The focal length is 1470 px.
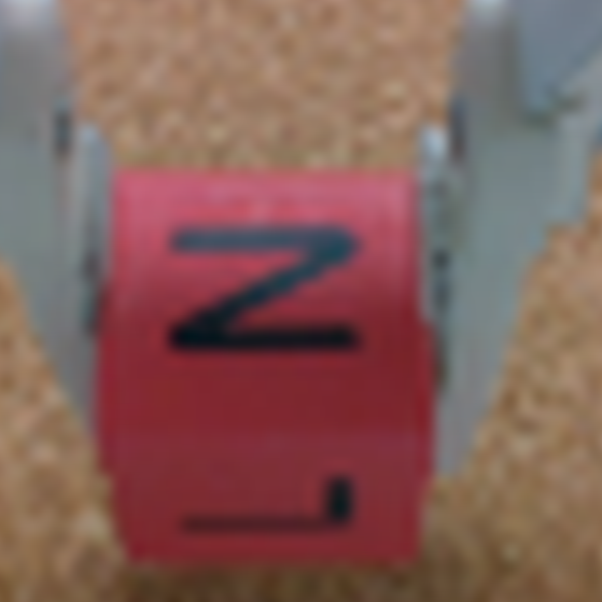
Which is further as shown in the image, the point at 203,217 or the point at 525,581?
the point at 525,581

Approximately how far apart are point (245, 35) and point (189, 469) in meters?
0.158

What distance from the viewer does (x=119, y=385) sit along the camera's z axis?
176mm

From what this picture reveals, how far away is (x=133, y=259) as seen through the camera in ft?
0.591

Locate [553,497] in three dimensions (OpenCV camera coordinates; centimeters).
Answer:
(3.8, 3.0, 22.3)

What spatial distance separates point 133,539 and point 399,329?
5.2 cm

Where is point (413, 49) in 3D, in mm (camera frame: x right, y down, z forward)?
(24, -54, 317)

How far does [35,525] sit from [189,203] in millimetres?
63

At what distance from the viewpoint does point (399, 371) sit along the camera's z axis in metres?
0.177

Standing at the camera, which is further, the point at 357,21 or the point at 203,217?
the point at 357,21

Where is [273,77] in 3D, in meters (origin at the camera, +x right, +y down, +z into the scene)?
(-0.006, -0.047, 0.310)

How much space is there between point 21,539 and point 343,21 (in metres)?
0.152

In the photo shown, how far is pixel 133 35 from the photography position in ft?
1.053

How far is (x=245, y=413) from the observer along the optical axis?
6.92 inches

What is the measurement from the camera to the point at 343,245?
18.1 centimetres

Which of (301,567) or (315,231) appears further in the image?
(301,567)

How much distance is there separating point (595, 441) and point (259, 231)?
78 mm

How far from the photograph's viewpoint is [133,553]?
0.679 feet

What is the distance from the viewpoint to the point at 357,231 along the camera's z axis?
0.599 feet

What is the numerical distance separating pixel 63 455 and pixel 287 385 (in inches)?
2.59

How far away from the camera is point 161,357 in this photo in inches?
6.94

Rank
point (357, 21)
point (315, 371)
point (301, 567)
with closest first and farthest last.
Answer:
point (315, 371) < point (301, 567) < point (357, 21)

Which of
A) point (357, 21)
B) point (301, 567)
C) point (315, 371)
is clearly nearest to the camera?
point (315, 371)
